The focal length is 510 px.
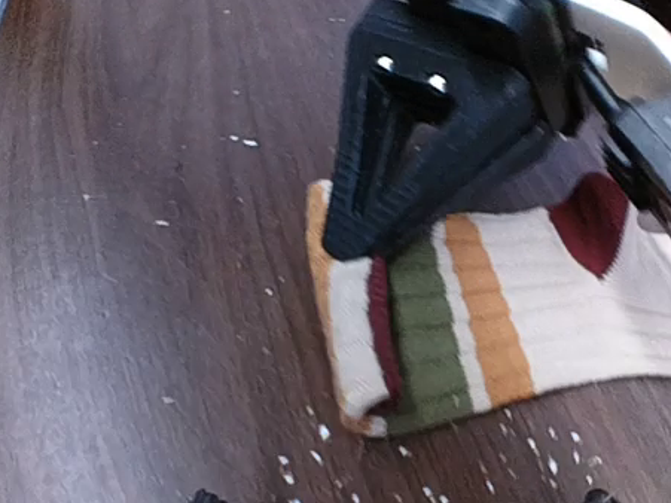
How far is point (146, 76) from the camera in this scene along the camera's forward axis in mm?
217

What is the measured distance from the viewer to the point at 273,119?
21.4 centimetres

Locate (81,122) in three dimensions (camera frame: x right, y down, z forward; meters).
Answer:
(-0.112, -0.055, 0.197)

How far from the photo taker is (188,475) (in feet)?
0.439

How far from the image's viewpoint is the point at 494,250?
0.189 meters

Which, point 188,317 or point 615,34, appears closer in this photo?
point 615,34

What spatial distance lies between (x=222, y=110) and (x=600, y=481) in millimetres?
212

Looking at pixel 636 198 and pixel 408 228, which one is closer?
pixel 636 198

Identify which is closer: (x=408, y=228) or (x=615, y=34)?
(x=615, y=34)

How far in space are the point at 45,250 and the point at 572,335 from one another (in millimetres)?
198

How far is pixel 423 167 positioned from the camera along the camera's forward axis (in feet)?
0.475

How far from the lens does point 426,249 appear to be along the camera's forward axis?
183mm

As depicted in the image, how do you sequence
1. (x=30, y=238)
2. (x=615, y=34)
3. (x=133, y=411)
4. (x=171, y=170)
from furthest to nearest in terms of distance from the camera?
1. (x=171, y=170)
2. (x=30, y=238)
3. (x=133, y=411)
4. (x=615, y=34)

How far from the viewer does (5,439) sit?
0.418ft

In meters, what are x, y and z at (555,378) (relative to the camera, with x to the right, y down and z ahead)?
(0.079, 0.046, 0.166)

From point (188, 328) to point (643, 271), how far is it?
7.54 inches

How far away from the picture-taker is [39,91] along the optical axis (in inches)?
7.99

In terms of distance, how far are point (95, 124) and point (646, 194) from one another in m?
0.210

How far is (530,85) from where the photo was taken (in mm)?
129

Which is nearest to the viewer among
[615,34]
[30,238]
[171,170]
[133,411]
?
[615,34]

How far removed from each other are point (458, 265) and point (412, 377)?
0.158 feet

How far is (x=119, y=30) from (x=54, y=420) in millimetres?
196

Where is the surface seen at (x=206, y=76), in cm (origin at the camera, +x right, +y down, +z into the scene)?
(-6.2, -8.1, 22.2)
